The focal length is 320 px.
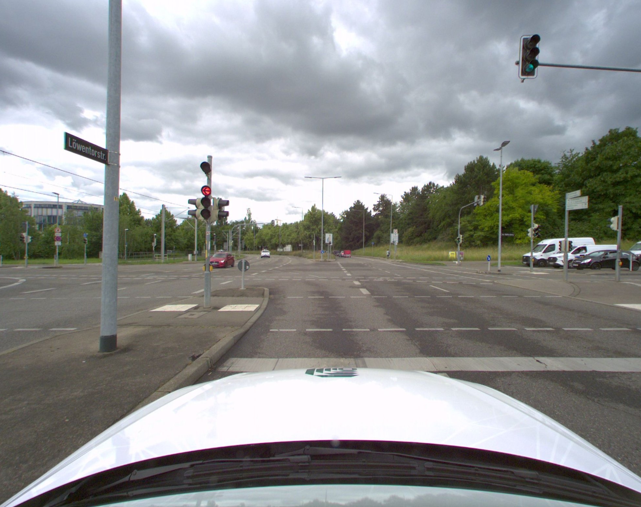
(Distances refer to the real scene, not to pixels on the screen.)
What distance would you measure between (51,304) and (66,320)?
3067 mm

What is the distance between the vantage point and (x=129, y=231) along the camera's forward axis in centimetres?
5240

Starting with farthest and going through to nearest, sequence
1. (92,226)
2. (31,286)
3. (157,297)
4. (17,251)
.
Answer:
(92,226) → (17,251) → (31,286) → (157,297)

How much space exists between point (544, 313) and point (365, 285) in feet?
22.9

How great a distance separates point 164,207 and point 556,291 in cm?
7508

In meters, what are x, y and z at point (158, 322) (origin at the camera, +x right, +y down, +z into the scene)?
(-3.36, 1.42, 6.65)

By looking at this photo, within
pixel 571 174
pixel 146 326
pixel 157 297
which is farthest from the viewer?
pixel 571 174

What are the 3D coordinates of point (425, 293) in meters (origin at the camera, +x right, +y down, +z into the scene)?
(3.61, 1.35, 10.80)

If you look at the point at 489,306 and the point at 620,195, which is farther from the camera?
the point at 620,195

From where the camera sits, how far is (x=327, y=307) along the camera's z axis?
27.5 feet

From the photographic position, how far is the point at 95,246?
5797 cm

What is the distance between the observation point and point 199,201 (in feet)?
26.8

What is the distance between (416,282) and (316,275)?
20.9 ft

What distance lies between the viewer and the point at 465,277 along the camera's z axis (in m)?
16.9

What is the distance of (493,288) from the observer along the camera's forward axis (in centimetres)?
1192

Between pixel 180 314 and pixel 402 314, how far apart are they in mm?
5228

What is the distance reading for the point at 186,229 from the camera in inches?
3094

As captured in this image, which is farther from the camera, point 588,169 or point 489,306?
point 588,169

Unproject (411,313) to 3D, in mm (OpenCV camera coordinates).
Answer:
(2177, 1410, 7486)

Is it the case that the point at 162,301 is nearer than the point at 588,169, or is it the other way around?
the point at 162,301

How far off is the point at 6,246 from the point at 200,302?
54908 mm

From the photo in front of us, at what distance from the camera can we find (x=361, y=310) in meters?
7.82

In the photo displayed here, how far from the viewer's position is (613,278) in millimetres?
15216
